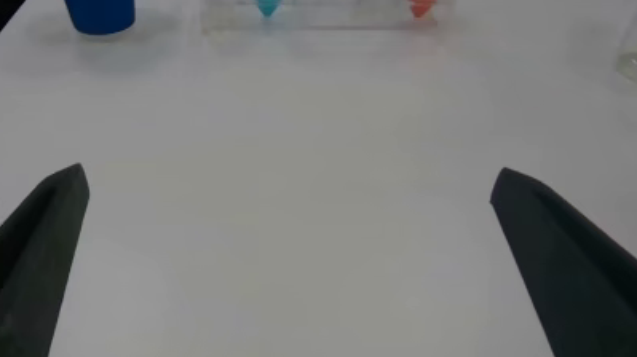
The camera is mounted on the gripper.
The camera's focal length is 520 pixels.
What is the distance between the camera and point <387, 246>?
[a] 68.5 cm [b] 30.5 cm [c] 45.7 cm [d] 102.6 cm
[b]
Which is closer: point <19, 61>, point <222, 214>?
[a] point <222, 214> [b] point <19, 61>
[a]
What distance separates point <414, 150> from point <19, 61>?
[a] 51.6 cm [b] 77.6 cm [c] 34.3 cm
[c]
Q: distance between point <444, 142> and point <142, 145>?
[a] 44.2 cm [b] 21.6 cm [c] 10.5 cm
[b]
Taking depth into account, what's the distance between point <387, 246> and point <63, 11>?
[a] 42.0 cm [b] 15.2 cm [c] 9.2 cm [d] 25.3 cm
[a]
Relative to the camera, is point <63, 11> nearer than point <444, 142>?
[a] Yes [b] No
[b]
So how far away from us is point <142, 145> in this picture?
[a] 35.5 cm [b] 68.0 cm
[a]
Point <414, 150> — depth?
[a] 61.7 cm [b] 101.0 cm [c] 37.7 cm [d] 23.0 cm
[c]
